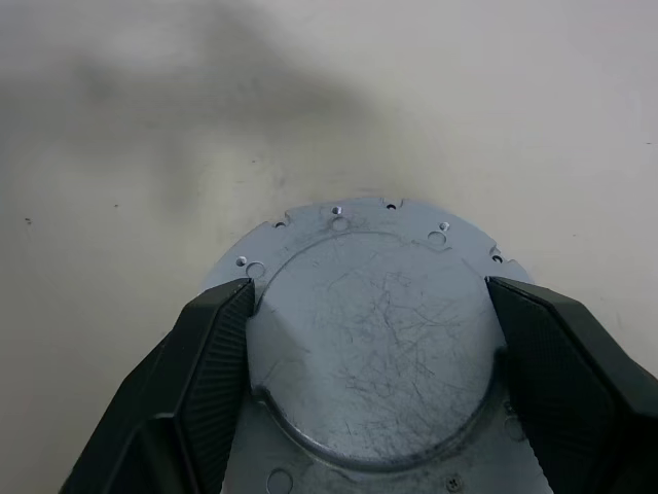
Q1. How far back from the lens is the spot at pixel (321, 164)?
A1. Maybe 155 millimeters.

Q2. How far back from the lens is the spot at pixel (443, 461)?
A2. Maybe 78 millimeters.

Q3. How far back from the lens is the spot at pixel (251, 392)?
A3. Maybe 85 millimeters.

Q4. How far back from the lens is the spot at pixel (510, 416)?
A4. Maybe 83 millimeters.

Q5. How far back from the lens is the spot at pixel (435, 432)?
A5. Maybe 79 millimeters.

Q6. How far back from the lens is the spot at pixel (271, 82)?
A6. Maybe 177 millimeters.

